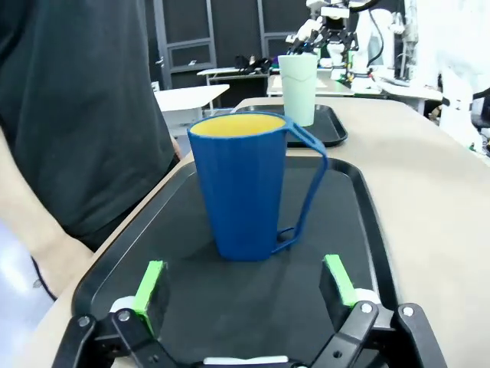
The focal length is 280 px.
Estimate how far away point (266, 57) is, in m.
4.41
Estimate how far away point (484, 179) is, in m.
0.34
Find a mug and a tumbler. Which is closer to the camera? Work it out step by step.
Mug: at (246, 184), depth ~ 19.5 cm
Tumbler: at (298, 88), depth ~ 56.3 cm
Compare the depths: 19.5 < 56.3
Closer: mug
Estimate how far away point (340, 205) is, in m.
0.30
